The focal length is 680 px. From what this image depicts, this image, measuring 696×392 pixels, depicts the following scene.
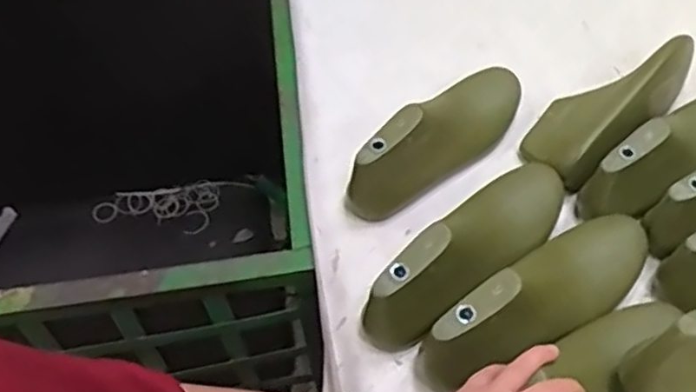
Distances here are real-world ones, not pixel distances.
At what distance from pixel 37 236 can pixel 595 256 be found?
1.154m

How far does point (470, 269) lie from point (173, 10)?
66.2cm

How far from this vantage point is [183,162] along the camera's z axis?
1313 mm

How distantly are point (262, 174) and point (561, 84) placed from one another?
30.44 inches

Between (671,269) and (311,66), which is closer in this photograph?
(671,269)

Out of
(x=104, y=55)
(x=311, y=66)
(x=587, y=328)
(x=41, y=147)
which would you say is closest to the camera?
(x=587, y=328)

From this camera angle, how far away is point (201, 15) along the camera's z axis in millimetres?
1041

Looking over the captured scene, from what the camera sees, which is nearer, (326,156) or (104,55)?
(326,156)

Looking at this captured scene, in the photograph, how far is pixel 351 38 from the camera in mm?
842

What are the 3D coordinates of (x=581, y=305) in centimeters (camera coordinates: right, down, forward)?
(21.4, 10.0, 60.6)

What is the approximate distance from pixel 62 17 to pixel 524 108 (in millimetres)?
690

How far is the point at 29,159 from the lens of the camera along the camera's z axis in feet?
4.013

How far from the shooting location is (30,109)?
1.089 meters

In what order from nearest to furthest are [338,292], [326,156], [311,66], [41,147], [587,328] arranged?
[587,328] < [338,292] < [326,156] < [311,66] < [41,147]

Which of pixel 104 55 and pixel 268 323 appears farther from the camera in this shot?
pixel 104 55

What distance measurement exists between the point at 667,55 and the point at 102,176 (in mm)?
1038

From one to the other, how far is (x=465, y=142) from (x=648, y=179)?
0.198 metres

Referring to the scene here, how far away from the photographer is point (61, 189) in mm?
1368

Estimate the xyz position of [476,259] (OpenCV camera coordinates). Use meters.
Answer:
(0.117, 0.058, 0.611)

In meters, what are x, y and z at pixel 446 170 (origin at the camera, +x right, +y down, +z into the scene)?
(0.109, -0.028, 0.732)

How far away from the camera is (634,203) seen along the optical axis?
66.8 cm

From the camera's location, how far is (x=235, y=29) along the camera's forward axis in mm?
1050

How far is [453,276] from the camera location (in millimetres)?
594
